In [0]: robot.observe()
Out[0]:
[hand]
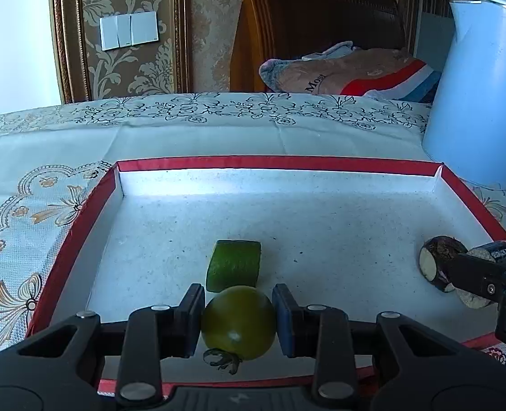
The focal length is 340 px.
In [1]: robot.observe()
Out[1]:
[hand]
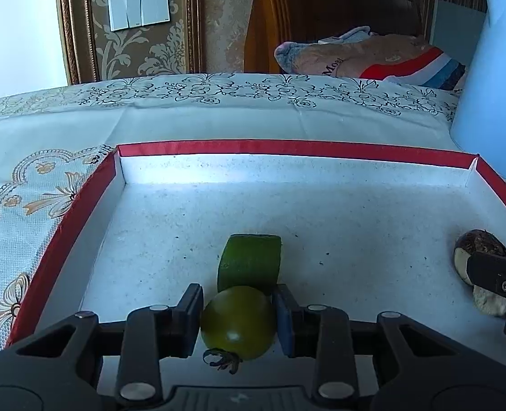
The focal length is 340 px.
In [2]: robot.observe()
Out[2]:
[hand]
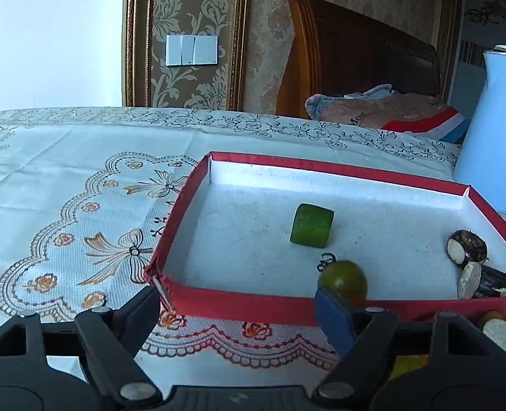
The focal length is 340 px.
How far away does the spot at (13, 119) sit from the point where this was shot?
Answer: 53 centimetres
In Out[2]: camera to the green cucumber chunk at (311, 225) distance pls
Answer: 26 centimetres
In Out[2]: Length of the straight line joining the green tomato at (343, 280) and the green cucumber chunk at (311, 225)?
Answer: 7 centimetres
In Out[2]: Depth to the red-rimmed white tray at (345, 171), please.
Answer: 35 centimetres
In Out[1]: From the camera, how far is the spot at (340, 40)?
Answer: 124 centimetres
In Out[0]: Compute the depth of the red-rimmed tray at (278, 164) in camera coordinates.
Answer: 29 centimetres
